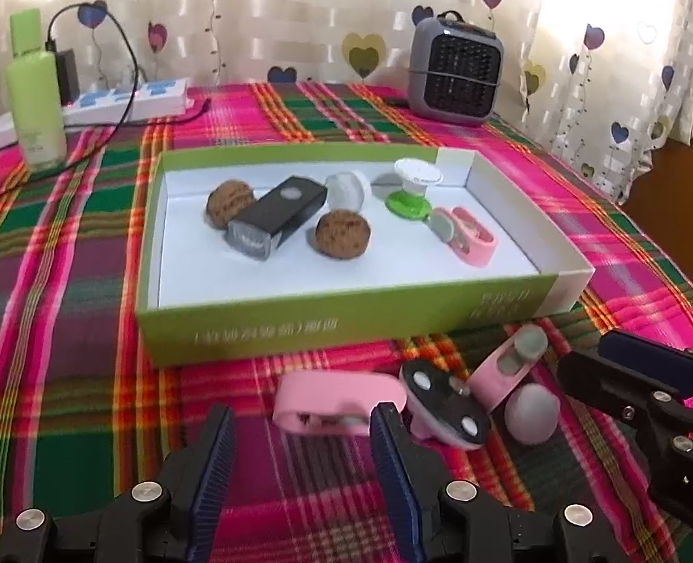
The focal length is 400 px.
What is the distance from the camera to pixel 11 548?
0.042 metres

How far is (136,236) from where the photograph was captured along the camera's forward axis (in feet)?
0.722

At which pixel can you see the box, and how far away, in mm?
(355,319), 169 mm

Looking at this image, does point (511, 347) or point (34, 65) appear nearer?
point (511, 347)

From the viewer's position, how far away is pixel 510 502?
135 millimetres

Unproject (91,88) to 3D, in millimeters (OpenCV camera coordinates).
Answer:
(-356, -290, 448)

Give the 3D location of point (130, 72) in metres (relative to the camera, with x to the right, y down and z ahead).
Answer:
(-0.298, -0.309, 0.460)

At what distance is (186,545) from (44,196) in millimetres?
301

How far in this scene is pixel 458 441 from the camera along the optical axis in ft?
0.442

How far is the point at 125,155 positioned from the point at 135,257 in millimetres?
152

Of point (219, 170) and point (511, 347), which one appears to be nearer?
point (511, 347)

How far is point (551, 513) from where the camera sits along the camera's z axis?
13.2 centimetres

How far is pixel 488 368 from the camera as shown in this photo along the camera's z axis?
161 millimetres

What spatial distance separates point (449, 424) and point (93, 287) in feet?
0.612

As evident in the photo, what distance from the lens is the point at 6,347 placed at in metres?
0.147

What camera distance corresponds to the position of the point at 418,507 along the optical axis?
6.9cm

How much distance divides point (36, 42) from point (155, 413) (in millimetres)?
322

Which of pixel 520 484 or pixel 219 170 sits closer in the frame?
pixel 520 484
